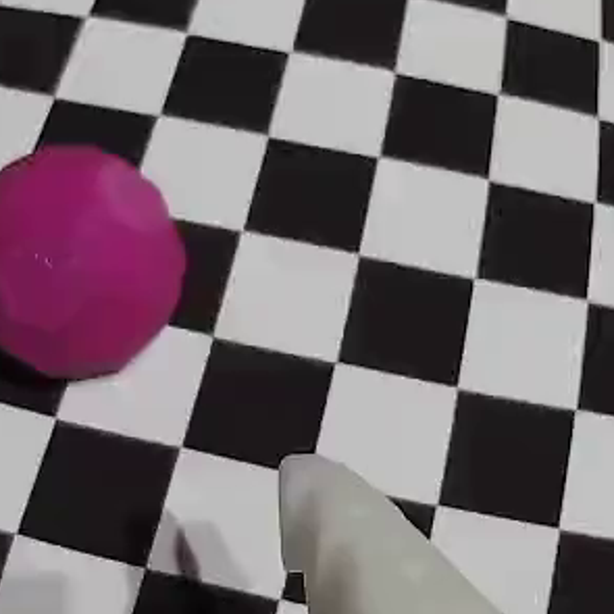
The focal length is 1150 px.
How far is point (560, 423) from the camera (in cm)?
17.3
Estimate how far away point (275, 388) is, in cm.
17.8
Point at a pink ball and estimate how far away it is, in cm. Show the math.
Position in the image: (71, 267)
Edges: (48, 375), (98, 149)
Size in pixels = sqrt((98 - 48)^2 + (375 - 149)^2) = 231 px
True size ≈ 3.4 cm
Distance from the camera = focal length * true size / size in pixels = 1150 * 3.4 / 231 = 16.9 cm
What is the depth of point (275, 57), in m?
0.210
